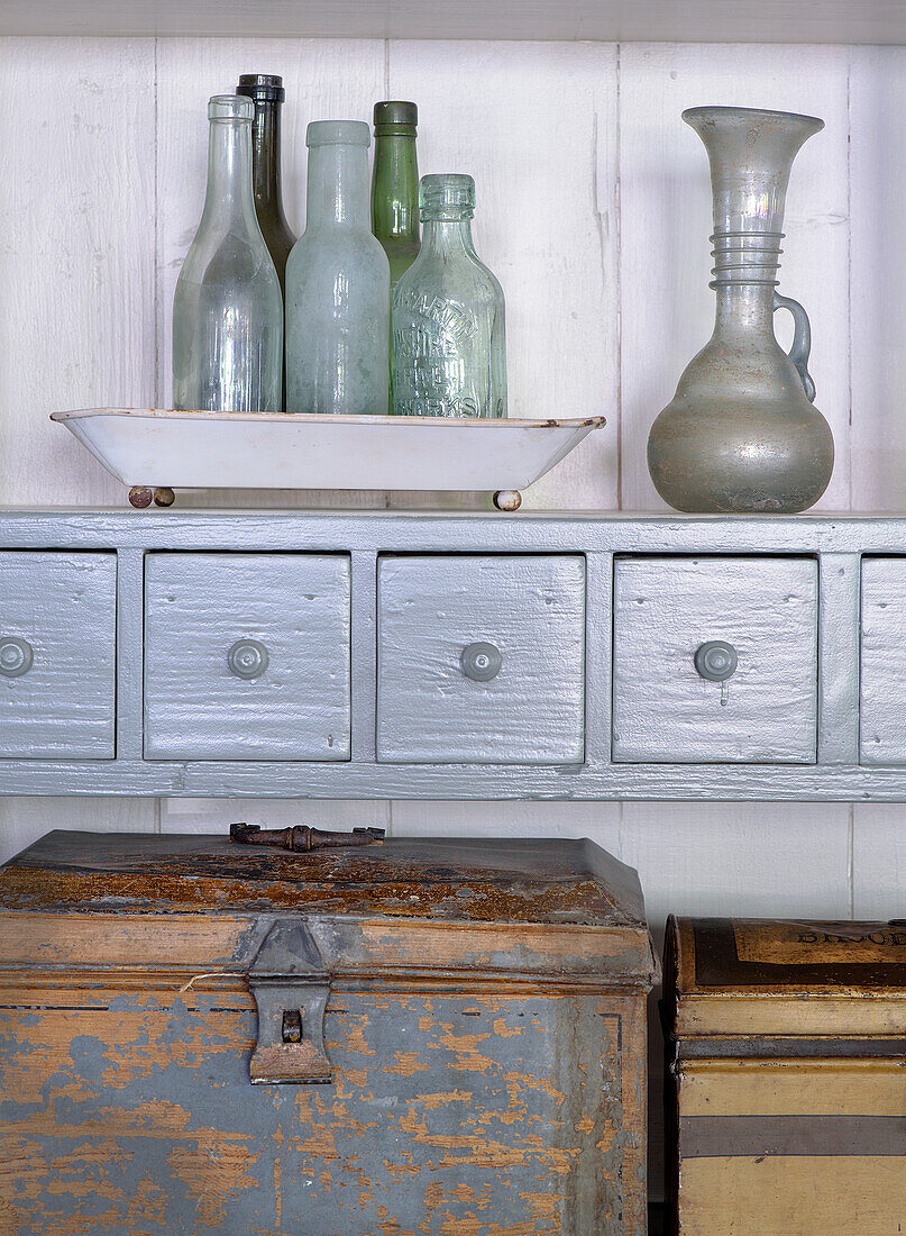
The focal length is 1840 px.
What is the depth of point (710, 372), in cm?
140.0
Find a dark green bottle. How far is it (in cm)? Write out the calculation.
Location: (268, 174)
Edge pixels: (261, 73), (285, 409)
Span in the image = √((285 - 261)² + (409 - 73)²) = 337 px
Actual span ≈ 27.3 cm
Depth = focal length × actual span / span in the image = 1840 × 27.3 / 337 = 149.1 cm
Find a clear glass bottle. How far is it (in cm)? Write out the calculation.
Location: (227, 284)
Edge pixels: (227, 410), (230, 94)
Span in the image = √((230 - 227)² + (410 - 94)²) = 316 px
Actual span ≈ 24.2 cm
Depth = focal length × actual span / span in the image = 1840 × 24.2 / 316 = 140.9 cm
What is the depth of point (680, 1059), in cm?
134.1
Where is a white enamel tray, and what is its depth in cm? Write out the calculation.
Location: (318, 448)
Edge pixels: (54, 419), (598, 427)
Span in the image = √((598 - 54)² + (427 - 419)²) = 544 px
Actual span ≈ 40.5 cm
Depth = focal length × actual span / span in the image = 1840 × 40.5 / 544 = 137.0 cm
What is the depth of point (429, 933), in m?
1.295
